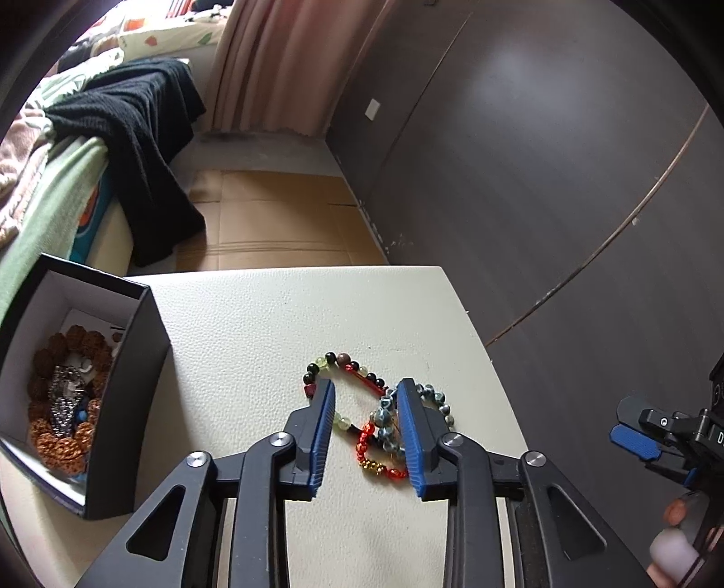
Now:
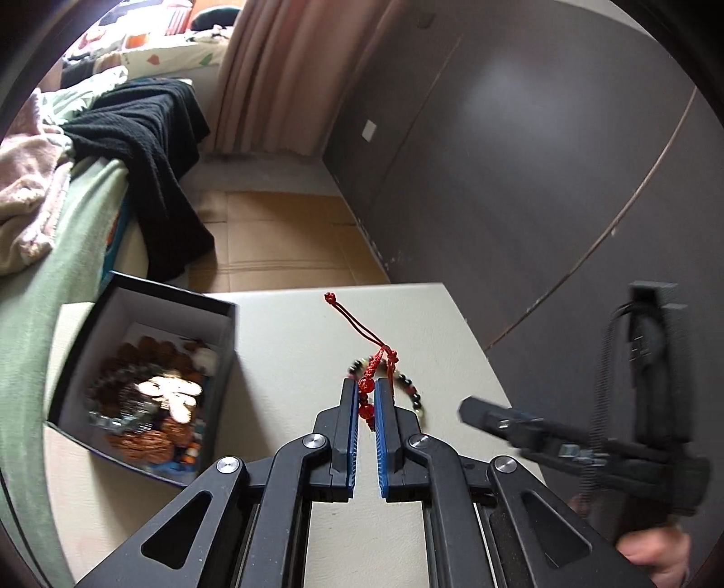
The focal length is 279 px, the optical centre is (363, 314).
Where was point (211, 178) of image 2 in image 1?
[207, 158]
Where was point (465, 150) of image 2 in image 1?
[473, 128]
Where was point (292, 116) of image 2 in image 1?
[293, 95]
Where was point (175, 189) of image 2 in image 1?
[160, 167]
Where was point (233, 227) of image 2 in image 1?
[227, 207]
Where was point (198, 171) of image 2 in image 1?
[194, 150]
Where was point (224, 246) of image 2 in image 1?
[216, 226]
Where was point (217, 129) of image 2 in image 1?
[215, 108]
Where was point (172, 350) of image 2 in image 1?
[98, 342]
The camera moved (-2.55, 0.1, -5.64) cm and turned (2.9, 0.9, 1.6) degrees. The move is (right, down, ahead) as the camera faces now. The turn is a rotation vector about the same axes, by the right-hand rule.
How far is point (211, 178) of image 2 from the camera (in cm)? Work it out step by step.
Same point in image 1: (207, 158)
Lens distortion: too large to triangulate
Depth ≈ 102.8 cm
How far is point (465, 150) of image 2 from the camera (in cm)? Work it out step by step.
Same point in image 1: (473, 128)
Lens distortion: too large to triangulate
Depth ≈ 65.7 cm
